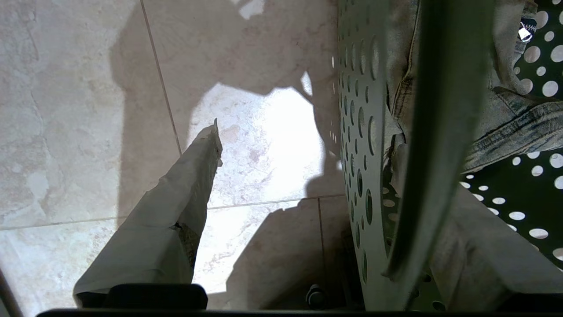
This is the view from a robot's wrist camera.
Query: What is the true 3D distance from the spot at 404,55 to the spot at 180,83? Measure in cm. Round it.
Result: 30 cm
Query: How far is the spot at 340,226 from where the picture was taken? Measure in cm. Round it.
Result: 47 cm
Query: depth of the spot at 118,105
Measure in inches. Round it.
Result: 17 in
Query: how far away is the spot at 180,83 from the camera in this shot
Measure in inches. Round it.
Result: 16 in
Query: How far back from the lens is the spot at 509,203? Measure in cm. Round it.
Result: 31 cm
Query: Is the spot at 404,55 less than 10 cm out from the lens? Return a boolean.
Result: false
